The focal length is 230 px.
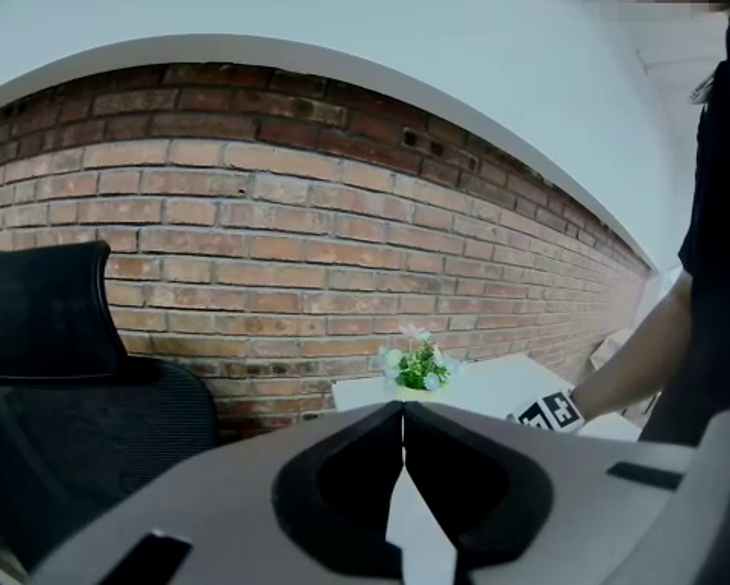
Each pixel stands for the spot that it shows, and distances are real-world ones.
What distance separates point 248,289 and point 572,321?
148.4cm

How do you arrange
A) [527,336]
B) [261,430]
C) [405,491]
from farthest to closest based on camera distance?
[527,336]
[261,430]
[405,491]

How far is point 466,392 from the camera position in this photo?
608 millimetres

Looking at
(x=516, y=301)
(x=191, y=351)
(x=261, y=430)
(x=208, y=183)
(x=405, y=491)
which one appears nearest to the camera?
(x=405, y=491)

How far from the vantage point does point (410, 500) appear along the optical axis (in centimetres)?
29.5

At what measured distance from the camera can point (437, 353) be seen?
0.47 m

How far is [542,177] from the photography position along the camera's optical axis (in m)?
0.61

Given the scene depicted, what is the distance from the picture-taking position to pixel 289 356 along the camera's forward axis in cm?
55.3

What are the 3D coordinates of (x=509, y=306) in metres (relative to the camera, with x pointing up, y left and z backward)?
(-0.051, -0.526, -0.736)

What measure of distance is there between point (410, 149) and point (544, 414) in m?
0.59

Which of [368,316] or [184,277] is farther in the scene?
[368,316]

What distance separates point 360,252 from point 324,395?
1.336 feet

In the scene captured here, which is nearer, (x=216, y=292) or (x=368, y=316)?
(x=216, y=292)

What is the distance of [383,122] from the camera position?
45.0 cm

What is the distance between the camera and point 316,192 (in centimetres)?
46.4

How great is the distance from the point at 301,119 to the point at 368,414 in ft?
1.76

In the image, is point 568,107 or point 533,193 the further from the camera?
point 533,193

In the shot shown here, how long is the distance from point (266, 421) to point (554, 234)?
1.20 meters

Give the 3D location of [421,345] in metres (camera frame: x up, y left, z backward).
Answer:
(-0.135, -0.140, -0.555)

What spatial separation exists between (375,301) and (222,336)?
377mm

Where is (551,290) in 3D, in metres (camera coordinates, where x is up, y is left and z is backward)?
(0.006, -0.810, -0.805)

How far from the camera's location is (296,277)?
0.51 meters

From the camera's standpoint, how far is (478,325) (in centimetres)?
71.6
